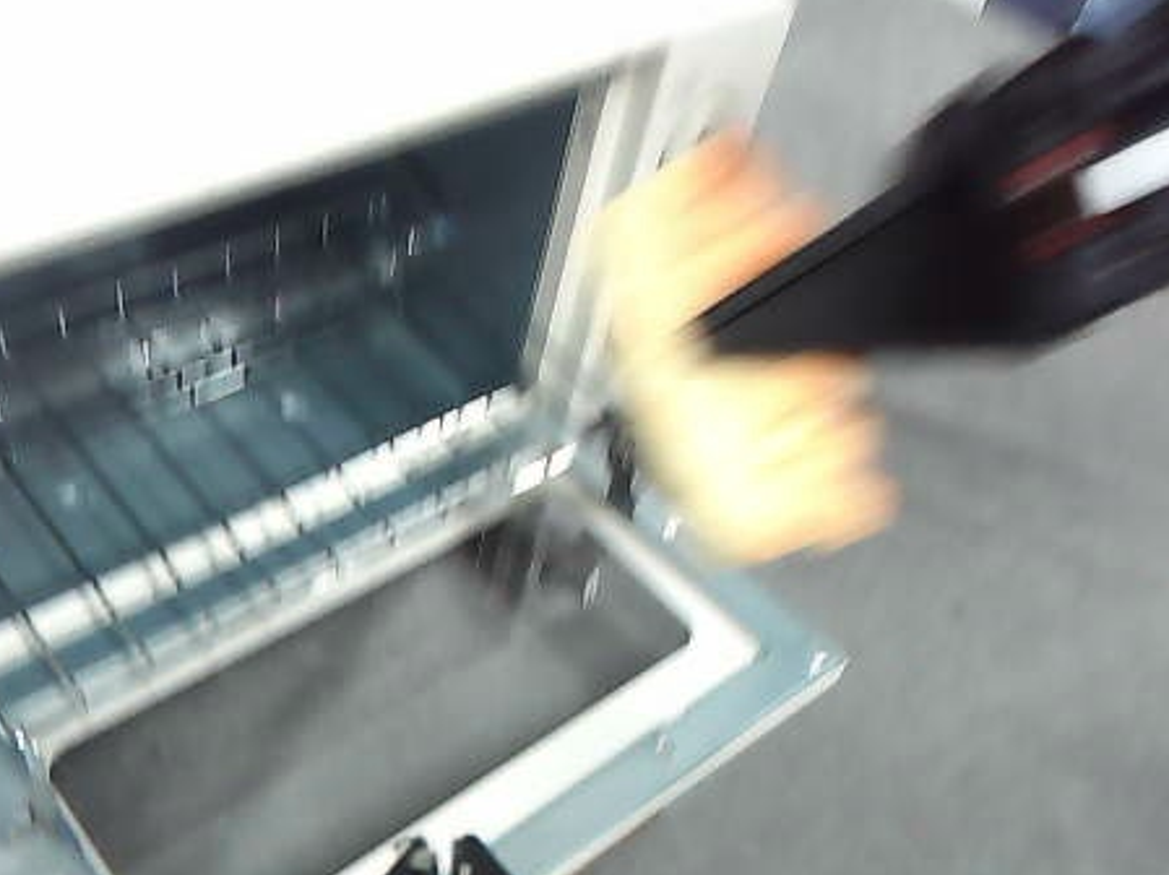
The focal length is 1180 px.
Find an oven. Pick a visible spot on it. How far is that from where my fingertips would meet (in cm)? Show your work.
Where the fingertips would meet: at (455, 873), depth: about 12.3 cm
Oven: at (186, 587), depth: about 41.4 cm
Ahead = object depth - fingertip depth = 41.4 - 12.3 = 29.1 cm
Right of the fingertips: about -9.2 cm
Down from the fingertips: about -3.1 cm
Total distance = sqrt(ahead^2 + right^2 + down^2) = sqrt(29.1^2 + (-9.2)^2 + (-3.1)^2) = 30.7 cm
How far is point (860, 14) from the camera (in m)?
0.872
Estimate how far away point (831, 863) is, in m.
0.432
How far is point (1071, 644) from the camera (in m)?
0.515
